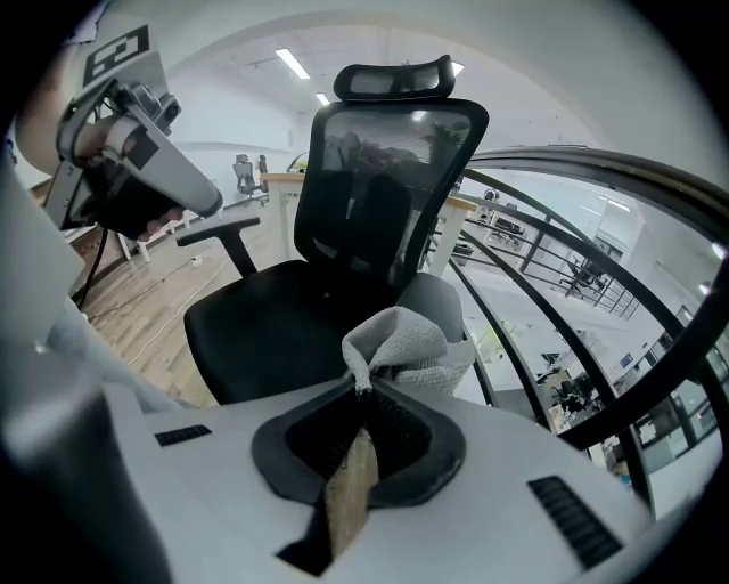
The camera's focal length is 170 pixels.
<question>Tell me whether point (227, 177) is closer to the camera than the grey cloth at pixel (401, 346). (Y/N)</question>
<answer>N</answer>
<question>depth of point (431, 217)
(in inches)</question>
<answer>Approximately 14.5 in.</answer>
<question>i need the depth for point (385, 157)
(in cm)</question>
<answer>Maybe 37.1 cm.</answer>
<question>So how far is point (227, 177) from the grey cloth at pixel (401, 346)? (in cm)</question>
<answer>Just about 481.8 cm.</answer>
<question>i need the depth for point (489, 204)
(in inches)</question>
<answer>Approximately 22.8 in.</answer>
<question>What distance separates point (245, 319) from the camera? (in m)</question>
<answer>Roughly 0.357 m.</answer>
